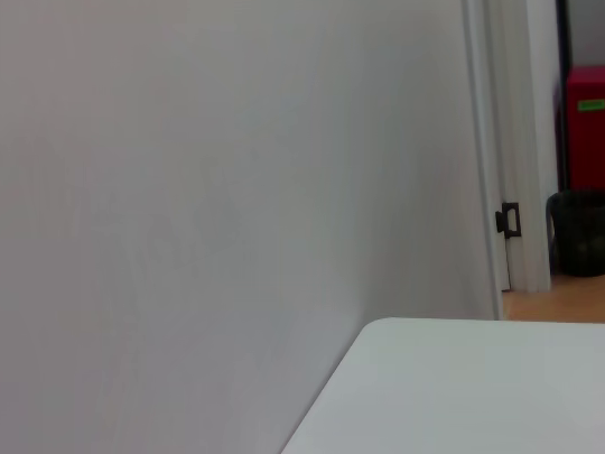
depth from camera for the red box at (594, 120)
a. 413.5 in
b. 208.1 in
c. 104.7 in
c.
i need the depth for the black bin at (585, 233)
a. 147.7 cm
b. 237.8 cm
b.
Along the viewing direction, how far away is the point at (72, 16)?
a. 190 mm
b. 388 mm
b.
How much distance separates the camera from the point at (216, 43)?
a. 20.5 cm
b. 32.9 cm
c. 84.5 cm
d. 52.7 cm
d.
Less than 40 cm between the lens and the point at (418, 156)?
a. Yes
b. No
b.
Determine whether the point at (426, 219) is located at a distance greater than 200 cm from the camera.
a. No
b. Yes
a.
